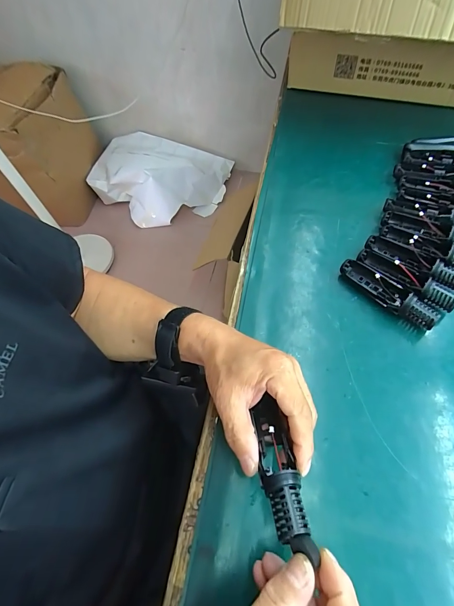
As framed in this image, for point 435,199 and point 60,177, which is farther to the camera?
point 60,177

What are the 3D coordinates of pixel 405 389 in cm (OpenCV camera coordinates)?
(19.0, 9.0, 33.0)

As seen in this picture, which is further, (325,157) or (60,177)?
(60,177)

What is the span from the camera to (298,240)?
439mm

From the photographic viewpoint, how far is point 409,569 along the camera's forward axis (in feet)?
0.860

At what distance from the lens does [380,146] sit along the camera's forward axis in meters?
0.556

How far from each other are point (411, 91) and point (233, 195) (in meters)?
0.974

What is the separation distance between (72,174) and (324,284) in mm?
1478

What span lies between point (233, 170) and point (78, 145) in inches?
29.97

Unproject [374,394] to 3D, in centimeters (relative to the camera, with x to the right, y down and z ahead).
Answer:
(15.6, 9.5, 33.0)

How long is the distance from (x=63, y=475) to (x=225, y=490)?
0.138 metres

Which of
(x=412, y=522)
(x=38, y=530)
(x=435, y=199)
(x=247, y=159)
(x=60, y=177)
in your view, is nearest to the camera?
(x=38, y=530)

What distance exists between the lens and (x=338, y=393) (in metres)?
0.335

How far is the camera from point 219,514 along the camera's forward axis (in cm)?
29.5

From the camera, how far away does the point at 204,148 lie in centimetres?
162.9

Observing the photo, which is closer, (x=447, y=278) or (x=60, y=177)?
(x=447, y=278)

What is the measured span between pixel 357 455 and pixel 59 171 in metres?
1.578

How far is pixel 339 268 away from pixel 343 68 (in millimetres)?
457

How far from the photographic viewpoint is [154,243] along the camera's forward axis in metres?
1.553

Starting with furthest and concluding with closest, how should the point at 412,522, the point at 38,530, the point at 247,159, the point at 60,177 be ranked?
the point at 247,159 → the point at 60,177 → the point at 412,522 → the point at 38,530

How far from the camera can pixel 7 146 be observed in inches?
47.45

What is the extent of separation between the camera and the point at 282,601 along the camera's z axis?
0.203 metres

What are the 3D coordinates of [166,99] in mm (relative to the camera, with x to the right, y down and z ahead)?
(-290, -983, 1466)
